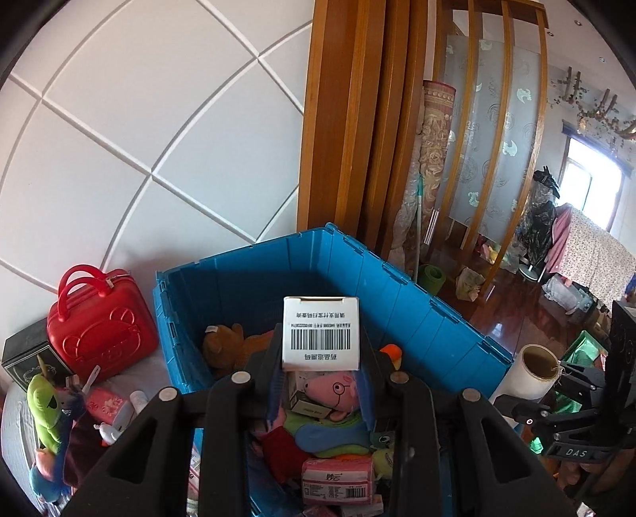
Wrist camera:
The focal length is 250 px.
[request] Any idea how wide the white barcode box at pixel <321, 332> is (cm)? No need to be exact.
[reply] about 3 centimetres
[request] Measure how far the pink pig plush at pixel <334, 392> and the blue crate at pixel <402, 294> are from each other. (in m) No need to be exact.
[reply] about 0.22 metres
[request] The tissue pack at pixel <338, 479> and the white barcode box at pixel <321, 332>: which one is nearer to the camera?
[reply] the white barcode box
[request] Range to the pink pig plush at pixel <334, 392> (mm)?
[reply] about 411 millimetres
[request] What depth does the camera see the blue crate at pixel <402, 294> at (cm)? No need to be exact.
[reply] about 43 centimetres
